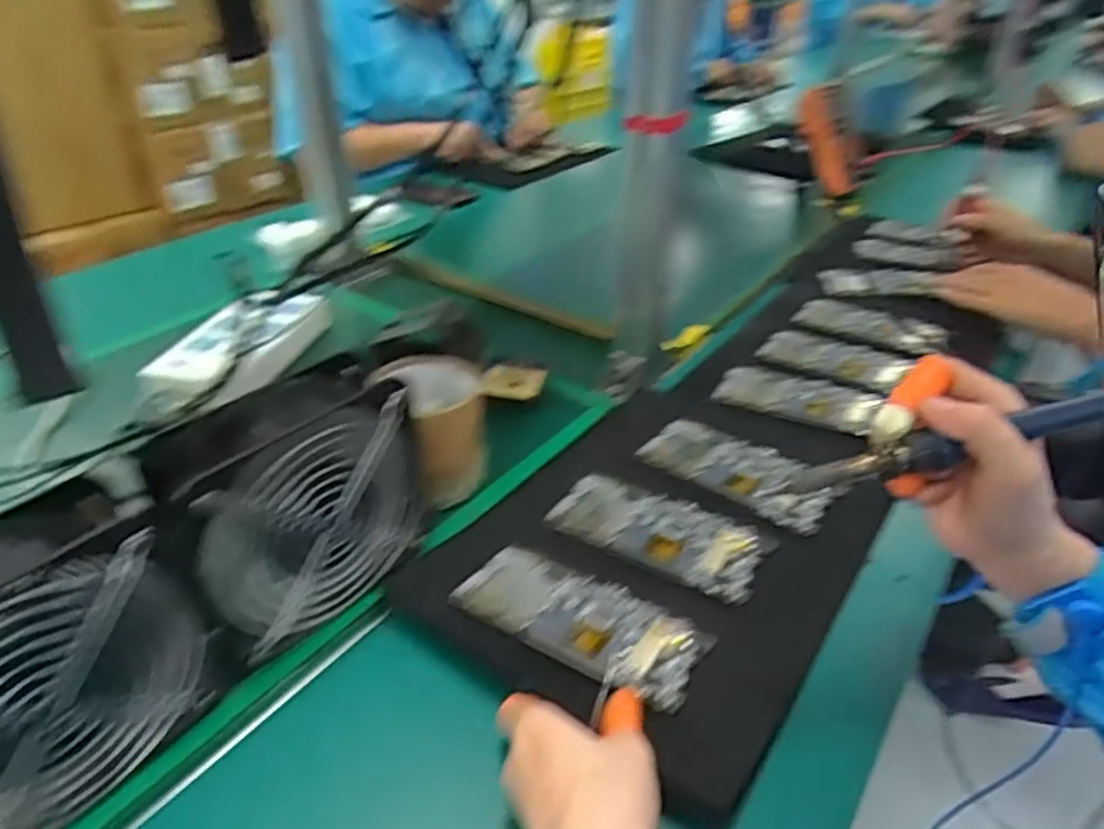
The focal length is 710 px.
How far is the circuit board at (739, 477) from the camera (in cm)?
58.0
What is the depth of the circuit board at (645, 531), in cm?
52.6
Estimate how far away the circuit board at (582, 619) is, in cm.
45.3
